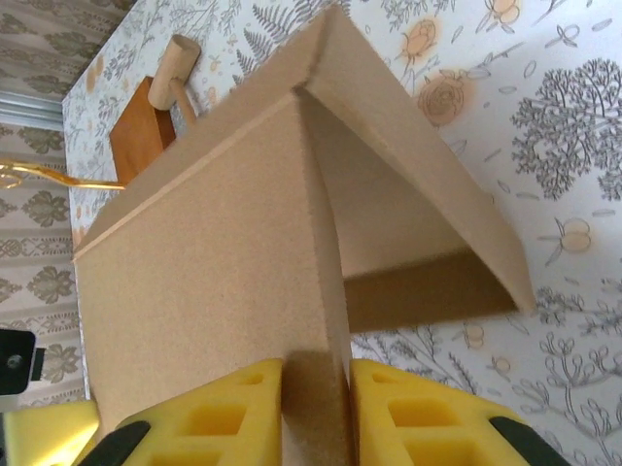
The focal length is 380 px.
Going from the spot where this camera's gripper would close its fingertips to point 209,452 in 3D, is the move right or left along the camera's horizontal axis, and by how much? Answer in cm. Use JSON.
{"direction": "left", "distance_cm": 1.7}

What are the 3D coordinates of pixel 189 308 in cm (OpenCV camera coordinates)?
(-4.2, 2.5, 12.6)

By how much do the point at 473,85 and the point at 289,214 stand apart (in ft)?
0.51

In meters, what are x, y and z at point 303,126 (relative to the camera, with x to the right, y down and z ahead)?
(-0.002, -0.025, 0.090)

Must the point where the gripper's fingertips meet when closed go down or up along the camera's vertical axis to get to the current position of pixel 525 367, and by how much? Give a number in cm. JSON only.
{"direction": "down", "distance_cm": 3.0}

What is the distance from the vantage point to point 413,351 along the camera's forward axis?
0.736 ft

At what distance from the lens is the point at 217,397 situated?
72mm

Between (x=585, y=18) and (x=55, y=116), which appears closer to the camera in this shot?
(x=585, y=18)

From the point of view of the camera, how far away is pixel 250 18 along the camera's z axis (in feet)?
1.03

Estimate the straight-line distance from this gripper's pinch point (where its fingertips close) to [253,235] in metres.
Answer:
0.04

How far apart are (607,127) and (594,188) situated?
0.03 m

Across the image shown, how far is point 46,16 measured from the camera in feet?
1.61

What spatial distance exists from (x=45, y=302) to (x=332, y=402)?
30.00 inches

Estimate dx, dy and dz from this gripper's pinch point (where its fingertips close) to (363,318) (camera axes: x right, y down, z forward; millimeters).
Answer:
(30, 17, 140)

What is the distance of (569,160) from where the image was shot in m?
0.17

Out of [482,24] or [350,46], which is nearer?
[350,46]

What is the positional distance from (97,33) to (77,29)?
2.5 cm

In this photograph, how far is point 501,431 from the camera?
0.193 ft

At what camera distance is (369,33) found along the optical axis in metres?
0.24

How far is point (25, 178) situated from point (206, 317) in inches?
29.71

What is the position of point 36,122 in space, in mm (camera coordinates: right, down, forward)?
(-515, -204, 695)

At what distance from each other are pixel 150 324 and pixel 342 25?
0.13 metres

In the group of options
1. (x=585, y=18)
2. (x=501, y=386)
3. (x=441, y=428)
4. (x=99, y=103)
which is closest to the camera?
(x=441, y=428)

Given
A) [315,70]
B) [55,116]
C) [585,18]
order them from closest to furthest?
[315,70], [585,18], [55,116]

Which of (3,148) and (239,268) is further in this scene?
(3,148)

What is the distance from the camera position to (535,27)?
177mm

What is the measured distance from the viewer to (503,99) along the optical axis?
0.19m
